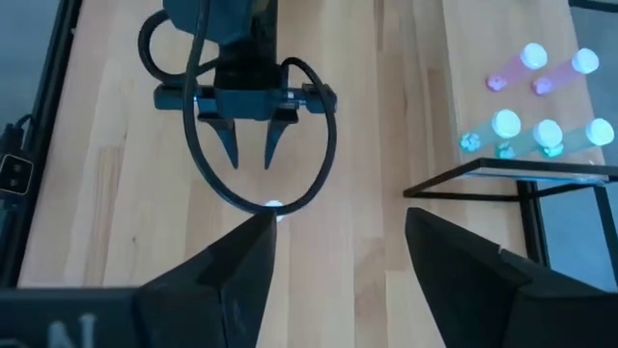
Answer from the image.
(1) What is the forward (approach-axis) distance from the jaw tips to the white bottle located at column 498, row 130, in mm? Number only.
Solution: 200
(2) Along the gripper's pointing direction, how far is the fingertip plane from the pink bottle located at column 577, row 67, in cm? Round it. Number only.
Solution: 26
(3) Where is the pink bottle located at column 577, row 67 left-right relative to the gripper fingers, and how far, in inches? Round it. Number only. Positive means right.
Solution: +11
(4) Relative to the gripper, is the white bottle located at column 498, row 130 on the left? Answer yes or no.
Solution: no
